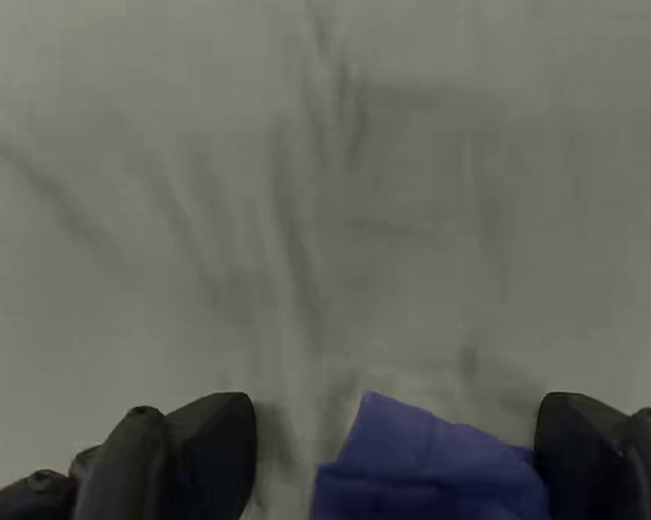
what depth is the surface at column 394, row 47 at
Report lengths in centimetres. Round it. 13
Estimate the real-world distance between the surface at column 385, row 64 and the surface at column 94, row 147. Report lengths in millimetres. 125
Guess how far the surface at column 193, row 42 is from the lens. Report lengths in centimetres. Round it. 15
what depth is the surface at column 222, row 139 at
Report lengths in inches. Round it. 5
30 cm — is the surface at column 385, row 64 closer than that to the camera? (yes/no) yes
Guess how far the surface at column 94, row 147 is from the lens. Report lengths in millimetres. 147
